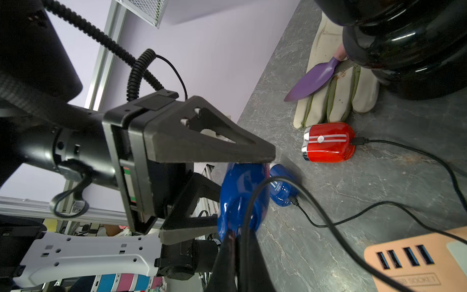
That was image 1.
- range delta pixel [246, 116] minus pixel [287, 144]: 18.1 cm
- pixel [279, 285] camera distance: 26.8 cm
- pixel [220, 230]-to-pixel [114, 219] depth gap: 52.9 cm
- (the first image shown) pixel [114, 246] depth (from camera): 33.4 cm
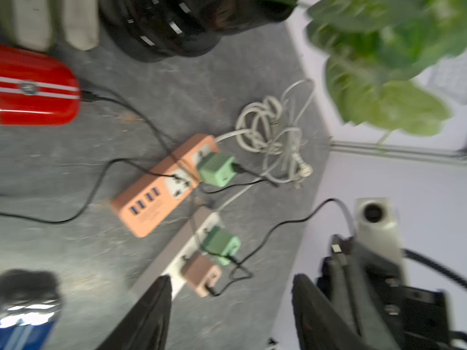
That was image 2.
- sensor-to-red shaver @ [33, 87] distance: 15.7 cm
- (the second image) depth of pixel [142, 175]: 26.9 cm
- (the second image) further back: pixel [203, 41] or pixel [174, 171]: pixel [174, 171]
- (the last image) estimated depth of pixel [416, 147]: 69.2 cm
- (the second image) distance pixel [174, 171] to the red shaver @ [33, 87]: 15.0 cm
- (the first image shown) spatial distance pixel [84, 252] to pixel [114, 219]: 36.5 cm
